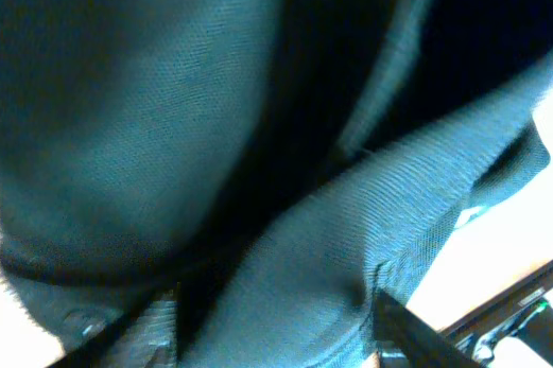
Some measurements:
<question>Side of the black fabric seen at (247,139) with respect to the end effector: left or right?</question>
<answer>Easy: left.</answer>
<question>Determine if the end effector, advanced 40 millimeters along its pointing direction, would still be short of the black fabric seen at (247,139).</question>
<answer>yes</answer>
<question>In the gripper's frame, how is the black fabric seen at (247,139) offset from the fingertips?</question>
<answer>Move 10 millimeters left, 26 millimeters up and 58 millimeters forward.</answer>
